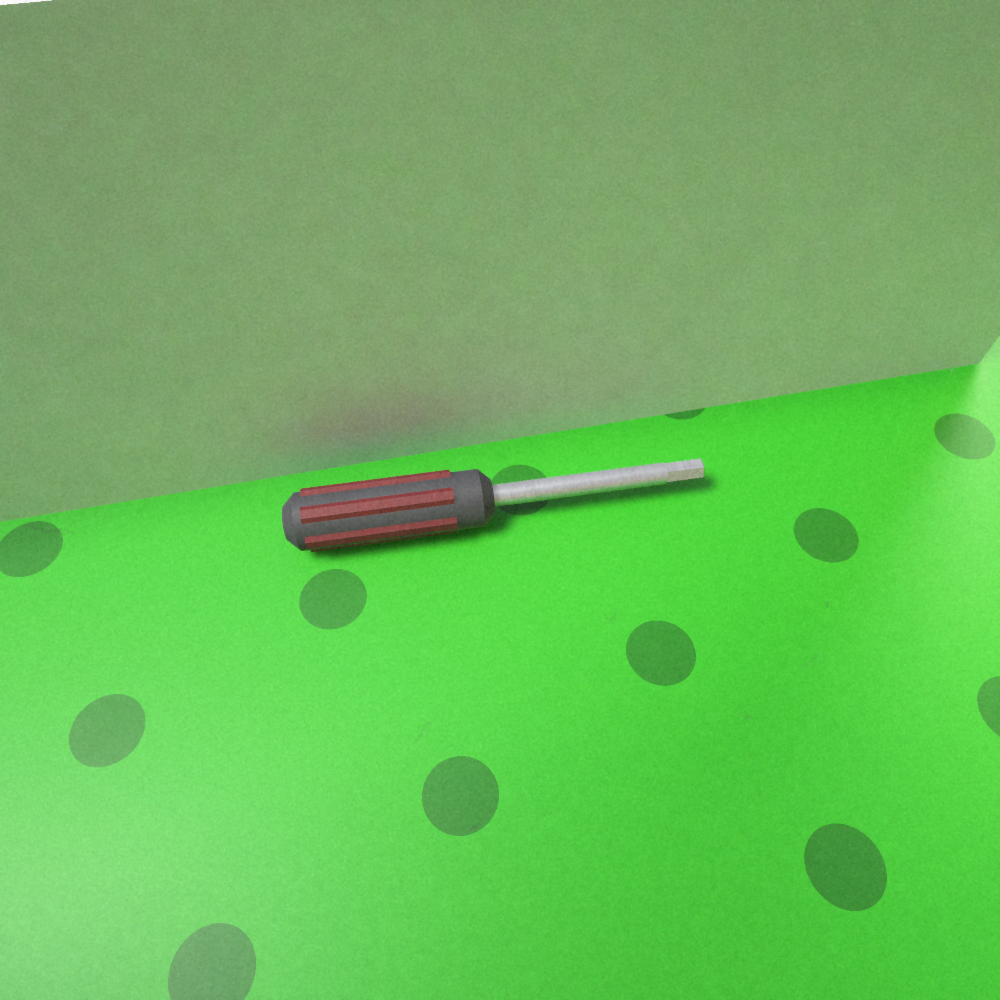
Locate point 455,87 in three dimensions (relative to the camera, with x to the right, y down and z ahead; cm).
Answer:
(-0.8, -7.1, 13.7)

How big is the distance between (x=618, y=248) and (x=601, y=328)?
24 millimetres

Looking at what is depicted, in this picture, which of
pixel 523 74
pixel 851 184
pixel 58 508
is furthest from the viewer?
pixel 58 508

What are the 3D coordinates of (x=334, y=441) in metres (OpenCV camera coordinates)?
(-0.043, -0.015, 0.208)

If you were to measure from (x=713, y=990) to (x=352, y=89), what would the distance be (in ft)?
0.573

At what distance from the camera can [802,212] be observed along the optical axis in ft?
0.578

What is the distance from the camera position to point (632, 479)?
20.3 centimetres

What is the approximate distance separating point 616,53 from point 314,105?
53 millimetres

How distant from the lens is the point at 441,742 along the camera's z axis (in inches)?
6.93

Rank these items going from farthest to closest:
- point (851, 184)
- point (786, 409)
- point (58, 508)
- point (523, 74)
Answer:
point (786, 409), point (58, 508), point (851, 184), point (523, 74)

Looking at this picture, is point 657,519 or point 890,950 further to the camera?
point 657,519

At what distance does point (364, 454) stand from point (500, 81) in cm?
10.4

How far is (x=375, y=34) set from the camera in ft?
0.418

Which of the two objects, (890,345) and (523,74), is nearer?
(523,74)

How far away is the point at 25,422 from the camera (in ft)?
0.592

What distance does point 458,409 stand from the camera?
20.7 centimetres

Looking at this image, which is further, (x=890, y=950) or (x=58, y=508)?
(x=58, y=508)

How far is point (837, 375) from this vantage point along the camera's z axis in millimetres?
230

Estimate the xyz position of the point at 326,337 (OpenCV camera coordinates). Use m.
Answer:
(-0.039, -0.036, 0.178)

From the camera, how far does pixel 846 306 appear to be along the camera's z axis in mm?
205

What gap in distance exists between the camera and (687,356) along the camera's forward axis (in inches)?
8.22

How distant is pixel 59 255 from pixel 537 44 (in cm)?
9.4

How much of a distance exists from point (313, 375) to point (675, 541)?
0.099m
